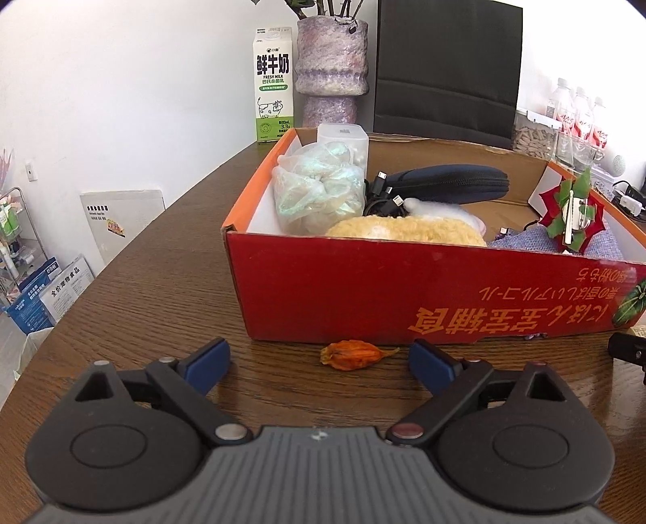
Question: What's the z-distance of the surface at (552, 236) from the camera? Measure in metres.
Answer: 0.185 m.

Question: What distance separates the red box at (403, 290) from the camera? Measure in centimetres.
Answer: 13.2 cm.

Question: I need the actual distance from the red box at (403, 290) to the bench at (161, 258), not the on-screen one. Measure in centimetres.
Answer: 20.3 cm.

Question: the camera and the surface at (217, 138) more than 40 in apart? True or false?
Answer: False.

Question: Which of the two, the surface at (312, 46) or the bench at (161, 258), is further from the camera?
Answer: The surface at (312, 46).

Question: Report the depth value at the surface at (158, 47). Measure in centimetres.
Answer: 51.1 cm.

